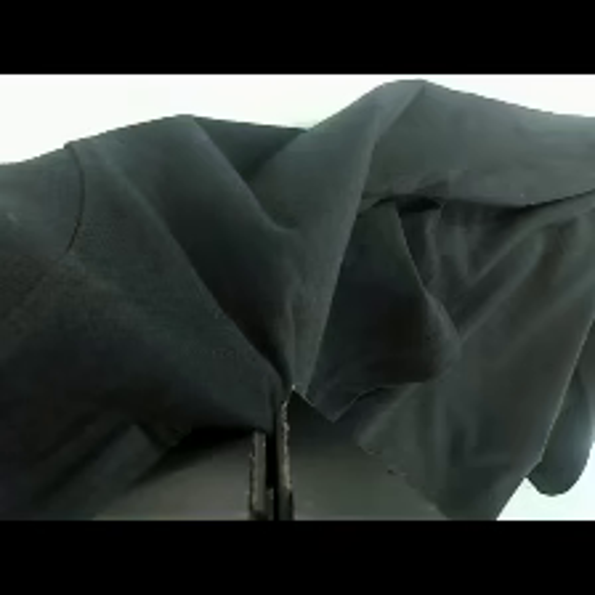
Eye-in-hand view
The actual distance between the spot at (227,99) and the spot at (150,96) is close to 3.3 centimeters.
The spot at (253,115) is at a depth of 25.2 centimeters.
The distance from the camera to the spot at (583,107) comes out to 43.6 centimeters.
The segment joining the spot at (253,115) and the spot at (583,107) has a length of 29.2 centimeters.
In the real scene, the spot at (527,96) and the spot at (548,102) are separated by 2.7 centimeters, point to point.
